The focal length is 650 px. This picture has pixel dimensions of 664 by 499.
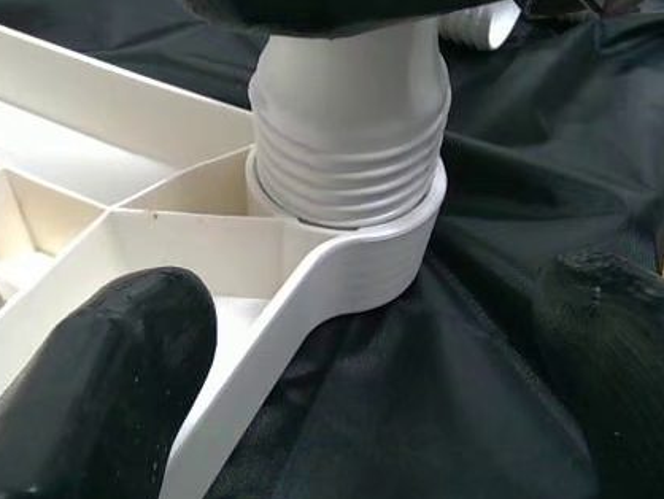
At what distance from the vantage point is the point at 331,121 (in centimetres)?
14.2

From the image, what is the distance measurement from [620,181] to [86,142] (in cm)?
19.7

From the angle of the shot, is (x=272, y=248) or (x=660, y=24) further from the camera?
(x=660, y=24)

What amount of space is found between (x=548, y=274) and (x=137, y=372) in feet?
0.198

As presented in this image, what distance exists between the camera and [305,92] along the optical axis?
14.0cm

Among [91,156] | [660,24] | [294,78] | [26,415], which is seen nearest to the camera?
[26,415]

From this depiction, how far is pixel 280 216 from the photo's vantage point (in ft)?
0.546

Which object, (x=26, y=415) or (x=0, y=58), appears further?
(x=0, y=58)

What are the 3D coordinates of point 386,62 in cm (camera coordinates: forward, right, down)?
(13.4, 1.1, -3.9)

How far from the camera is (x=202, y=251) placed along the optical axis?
17.2 cm

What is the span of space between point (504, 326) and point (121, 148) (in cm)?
14.5

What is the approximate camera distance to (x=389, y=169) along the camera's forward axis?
151mm

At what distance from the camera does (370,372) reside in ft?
0.571

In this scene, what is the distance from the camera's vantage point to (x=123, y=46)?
0.946 feet

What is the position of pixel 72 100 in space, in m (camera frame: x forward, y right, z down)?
(0.230, -0.094, -0.054)

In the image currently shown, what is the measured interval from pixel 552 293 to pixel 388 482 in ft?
0.259

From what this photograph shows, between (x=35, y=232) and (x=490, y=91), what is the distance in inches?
7.34

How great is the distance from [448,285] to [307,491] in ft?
0.247

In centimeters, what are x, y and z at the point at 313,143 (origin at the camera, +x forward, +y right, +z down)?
(14.6, -0.4, -2.4)

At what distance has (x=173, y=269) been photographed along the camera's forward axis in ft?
0.319

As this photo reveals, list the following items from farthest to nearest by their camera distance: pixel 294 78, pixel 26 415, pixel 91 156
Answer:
pixel 91 156 → pixel 294 78 → pixel 26 415

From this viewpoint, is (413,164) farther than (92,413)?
Yes

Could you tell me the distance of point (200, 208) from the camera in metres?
0.189
